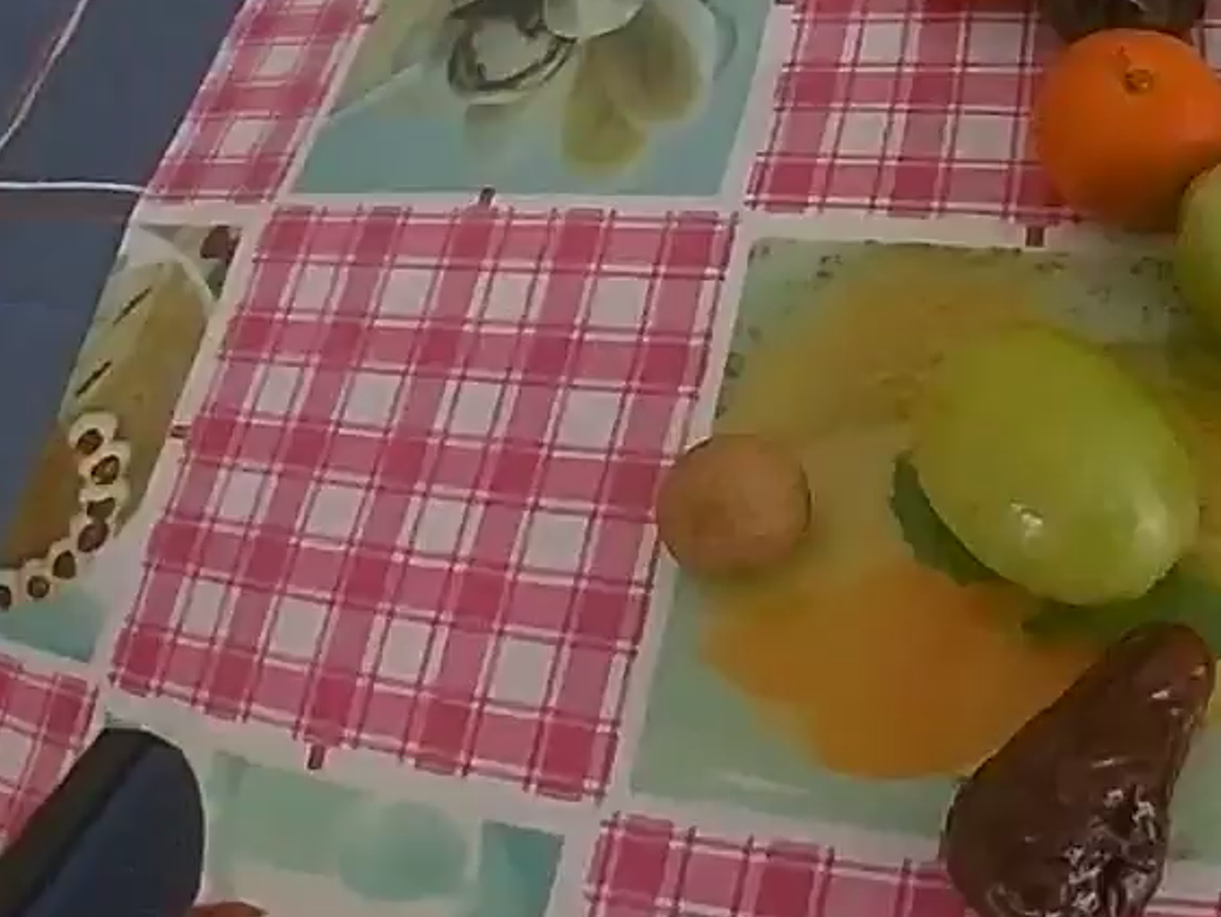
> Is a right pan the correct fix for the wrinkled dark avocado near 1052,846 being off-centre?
Yes
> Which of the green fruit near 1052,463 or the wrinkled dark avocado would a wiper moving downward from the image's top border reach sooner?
The green fruit
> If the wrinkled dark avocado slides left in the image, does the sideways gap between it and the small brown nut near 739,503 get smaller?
Yes
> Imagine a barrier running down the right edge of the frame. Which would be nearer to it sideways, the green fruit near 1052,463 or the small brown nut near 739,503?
The green fruit
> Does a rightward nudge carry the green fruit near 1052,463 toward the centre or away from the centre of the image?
Away from the centre
